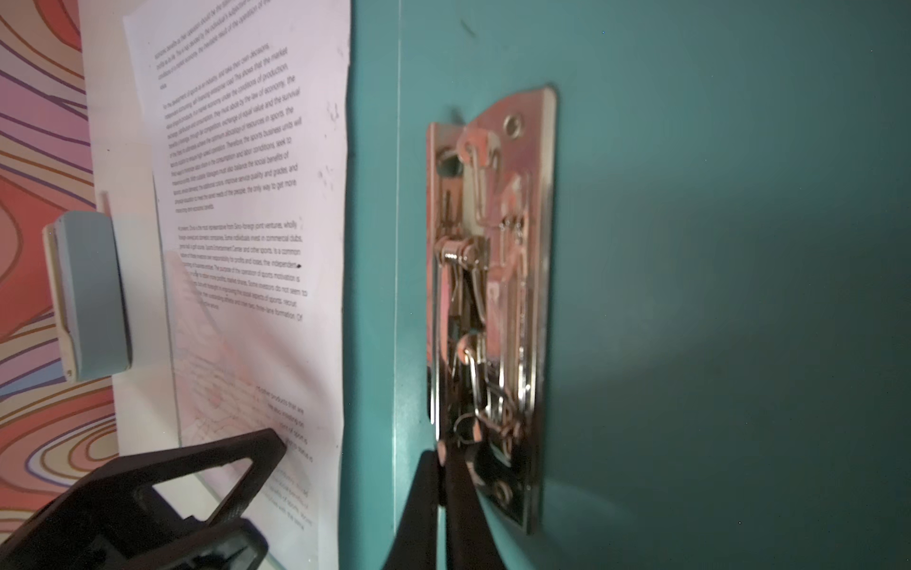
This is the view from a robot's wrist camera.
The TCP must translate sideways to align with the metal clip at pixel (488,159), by 15mm right.
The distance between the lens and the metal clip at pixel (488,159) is 82mm.
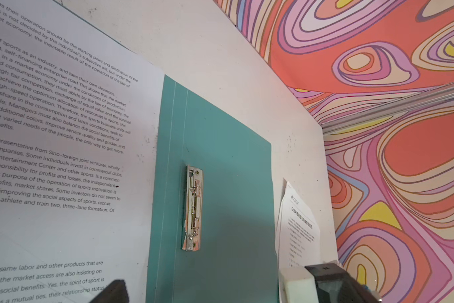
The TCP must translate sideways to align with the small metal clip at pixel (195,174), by 42mm left.
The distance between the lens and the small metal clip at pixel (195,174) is 298mm.
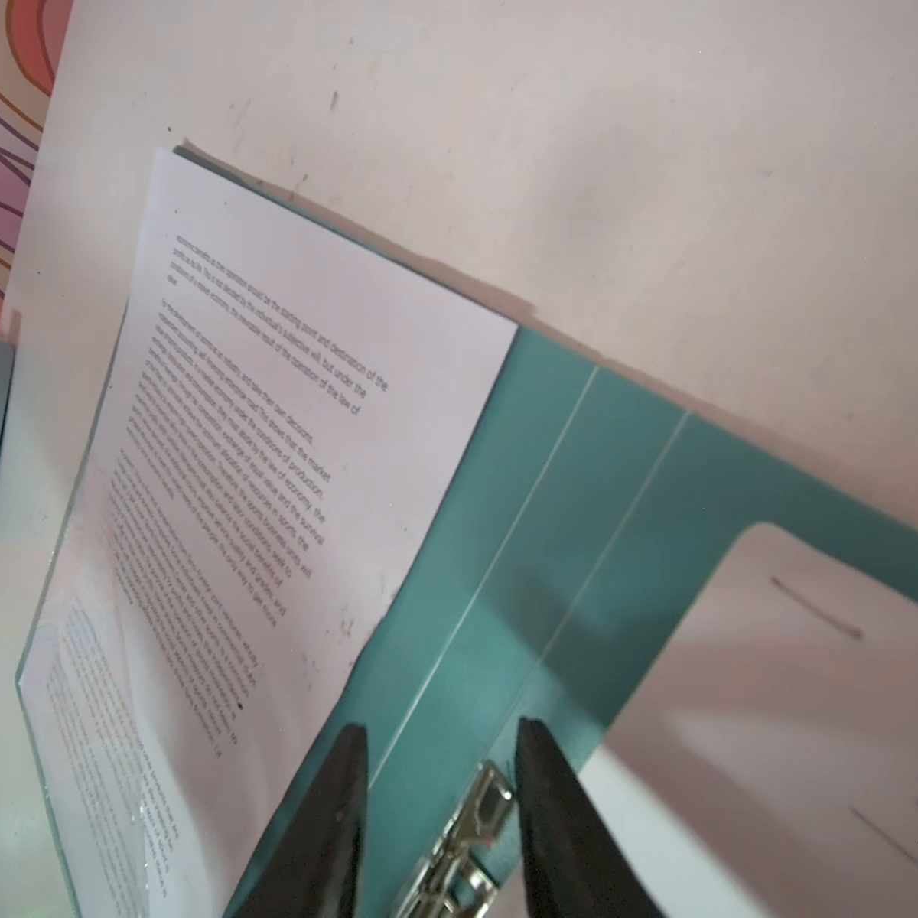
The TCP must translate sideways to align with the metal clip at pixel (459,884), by 7mm right.
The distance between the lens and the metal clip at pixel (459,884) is 119mm.
